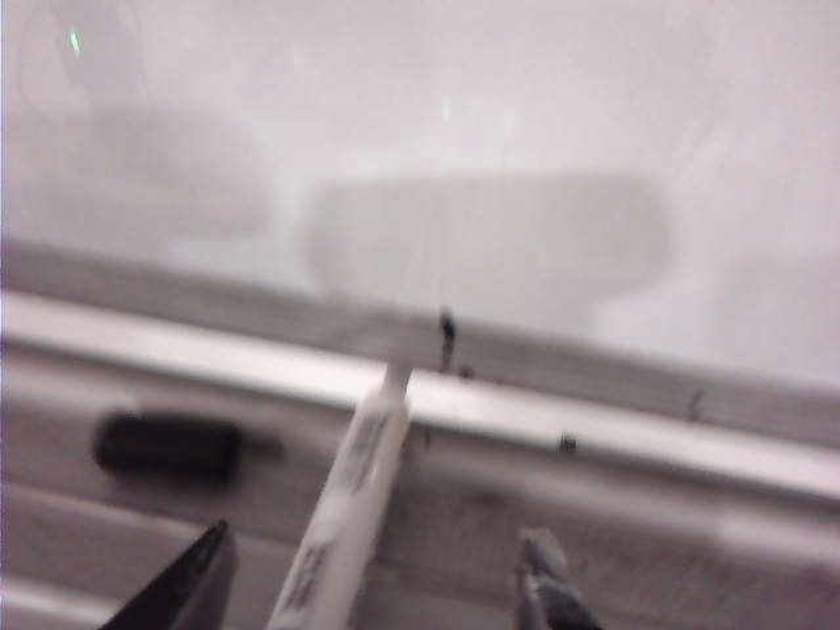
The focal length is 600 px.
The whiteboard tray at (630,433): how far in front of the fingers, along the direction the hand points? 5.4 cm.
Does the end effector need a leftward or rightward shift to align with the whiteboard tray at (630,433)? Right.
